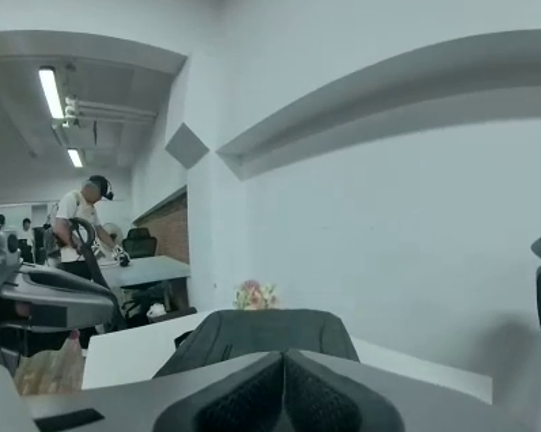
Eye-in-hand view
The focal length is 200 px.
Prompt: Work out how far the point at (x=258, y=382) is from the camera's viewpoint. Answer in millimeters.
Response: 74 mm

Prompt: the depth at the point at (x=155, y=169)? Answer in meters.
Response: 2.614 m

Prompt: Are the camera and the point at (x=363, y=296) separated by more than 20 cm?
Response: Yes

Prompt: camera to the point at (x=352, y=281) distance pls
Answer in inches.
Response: 25.4 in

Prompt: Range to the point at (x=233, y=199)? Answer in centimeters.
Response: 115.2 cm

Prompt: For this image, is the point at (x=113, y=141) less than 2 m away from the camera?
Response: No

